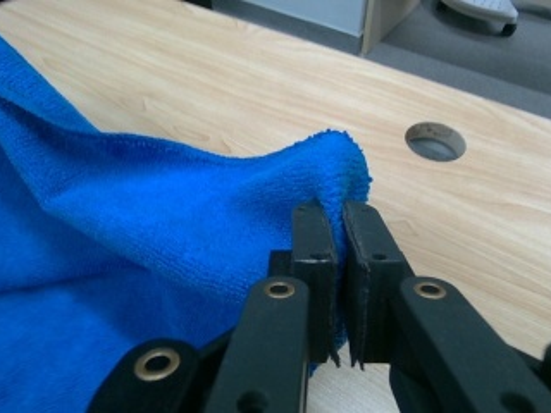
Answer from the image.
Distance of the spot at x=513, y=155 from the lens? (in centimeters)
Its depth is about 28.9 cm.
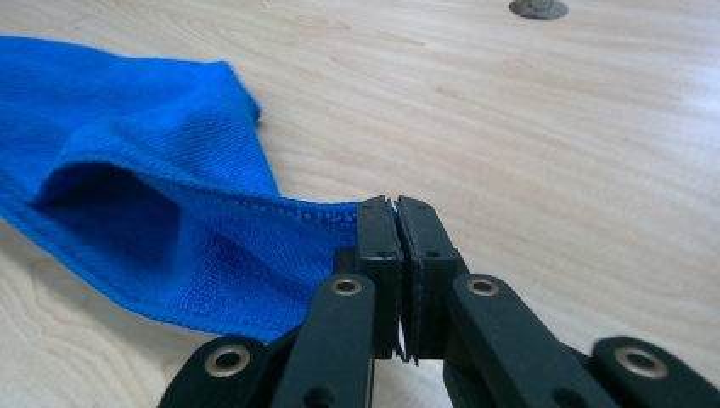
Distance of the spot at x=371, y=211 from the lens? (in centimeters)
Its depth is about 10.0 cm.
